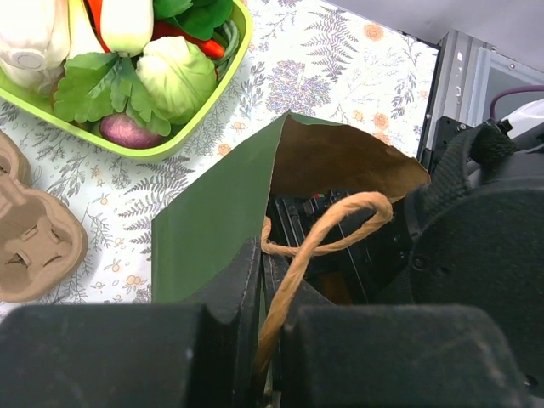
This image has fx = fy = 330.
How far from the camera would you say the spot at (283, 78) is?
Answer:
approx. 525 millimeters
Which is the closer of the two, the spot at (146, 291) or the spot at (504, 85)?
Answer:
the spot at (146, 291)
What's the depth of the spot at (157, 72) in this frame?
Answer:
approx. 366 millimeters
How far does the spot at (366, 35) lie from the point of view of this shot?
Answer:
approx. 578 millimeters
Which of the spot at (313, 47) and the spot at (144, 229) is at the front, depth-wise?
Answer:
the spot at (144, 229)
